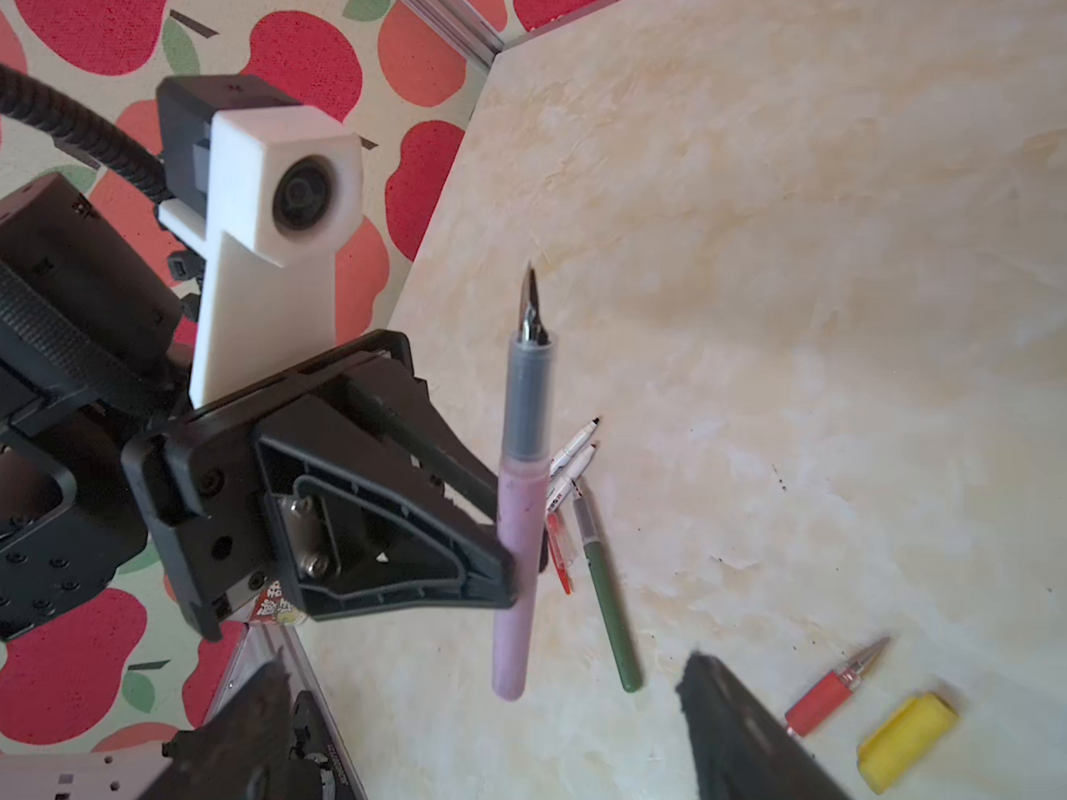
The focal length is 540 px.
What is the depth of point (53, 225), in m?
0.176
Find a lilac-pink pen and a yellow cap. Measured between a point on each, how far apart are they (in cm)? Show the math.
Lilac-pink pen: at (529, 371), depth ≈ 10.8 cm
Yellow cap: at (886, 755), depth ≈ 21.1 cm
Difference across the image ≈ 20.2 cm
Depth difference = 21.1 − 10.8 = 10.3 cm
Straight-line distance = √(difference across the image² + depth difference²) = √(20.2² + 10.3²) = 22.7 cm
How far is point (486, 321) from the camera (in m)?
0.529
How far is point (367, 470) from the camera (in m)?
0.144
